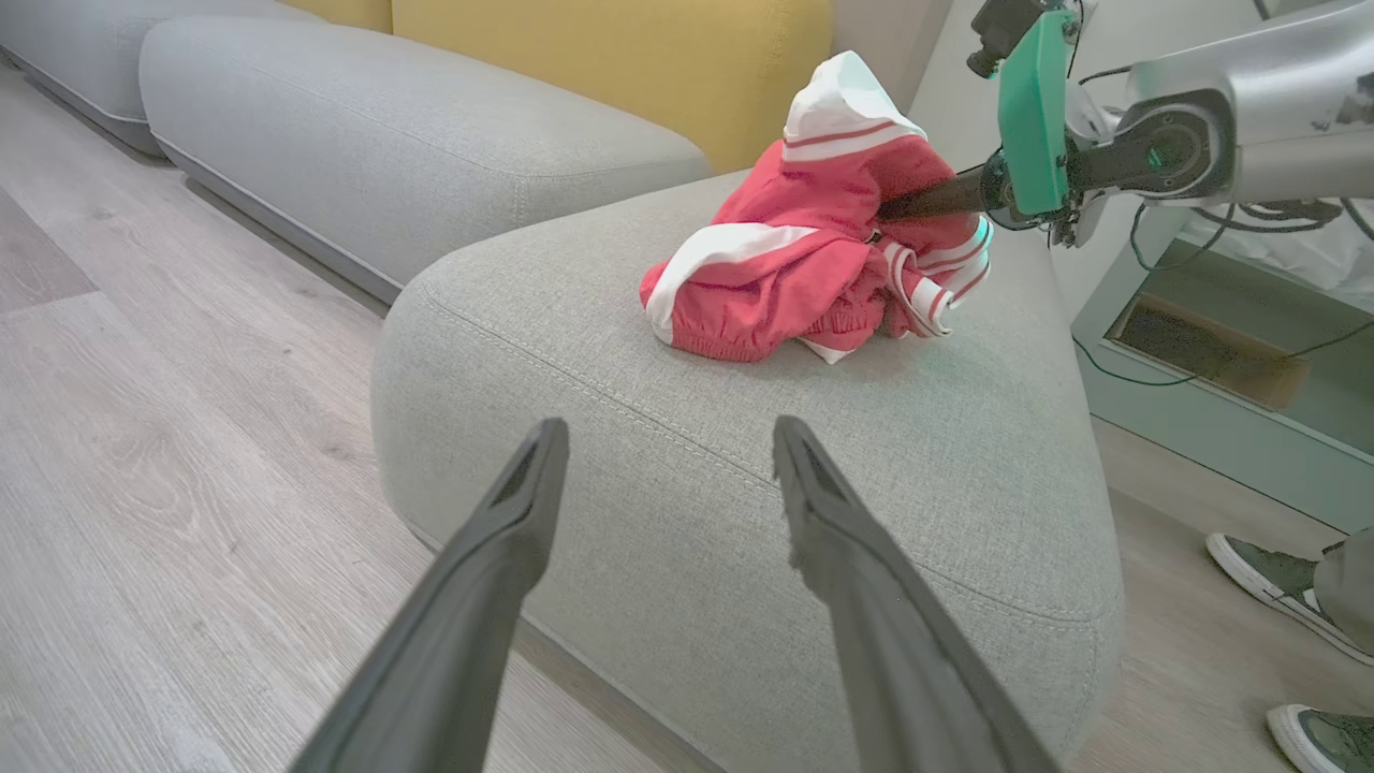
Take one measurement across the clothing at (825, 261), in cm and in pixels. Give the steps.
True size ≈ 17.2 cm
Edges: (743, 361), (927, 140)
Apparent size = √((927 − 743)² + (361 − 140)²) = 288 px
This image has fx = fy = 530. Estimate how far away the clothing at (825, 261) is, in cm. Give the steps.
Distance from the camera = focal length × true size / apparent size = 530 × 17.2 / 288 = 31.7 cm
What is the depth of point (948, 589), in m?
0.269
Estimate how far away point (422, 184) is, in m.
0.694
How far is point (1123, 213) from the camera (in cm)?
115.4
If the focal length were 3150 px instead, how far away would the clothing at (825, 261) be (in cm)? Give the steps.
Distance from the camera = focal length × true size / apparent size = 3150 × 17.2 / 288 = 188.1 cm
